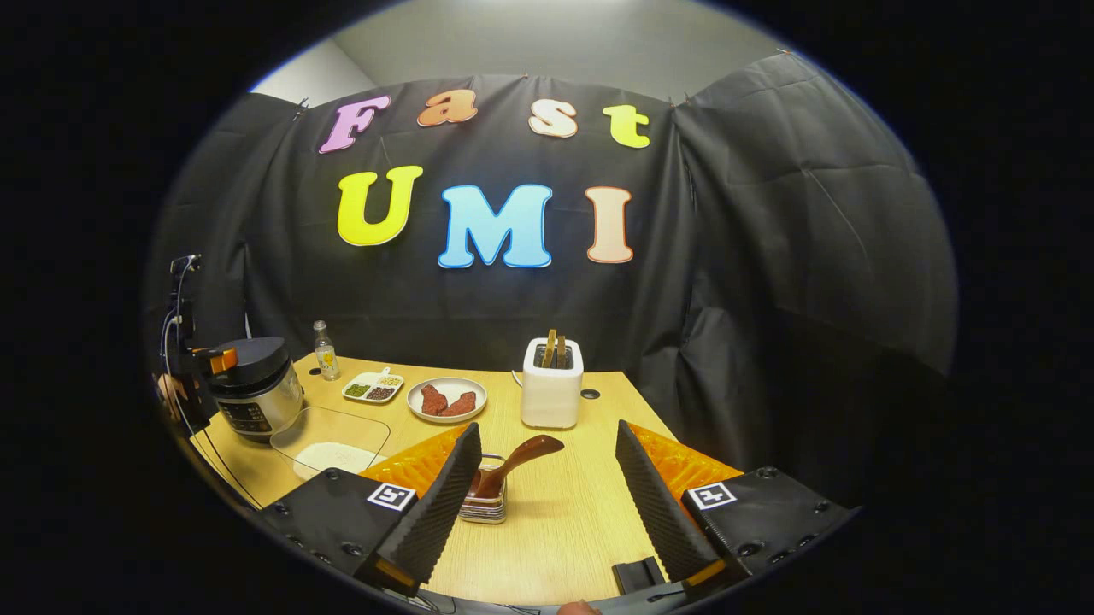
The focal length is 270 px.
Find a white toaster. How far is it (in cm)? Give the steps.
Pixel: (551, 394)
Opposite edges: (522, 376), (581, 382)
Size in the image = √((581 - 522)² + (382 - 376)²) = 59 px
Physical size ≈ 11.2 cm
Distance from the camera = focal length · physical size / size in the image = 270 · 11.2 / 59 = 51.3 cm
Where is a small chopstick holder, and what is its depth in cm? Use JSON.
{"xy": [484, 506], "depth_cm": 23.5}
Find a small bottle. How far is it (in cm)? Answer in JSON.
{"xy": [322, 350], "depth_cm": 57.8}
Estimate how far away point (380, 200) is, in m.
0.72
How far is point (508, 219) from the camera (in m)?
0.81
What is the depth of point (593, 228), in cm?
86.5
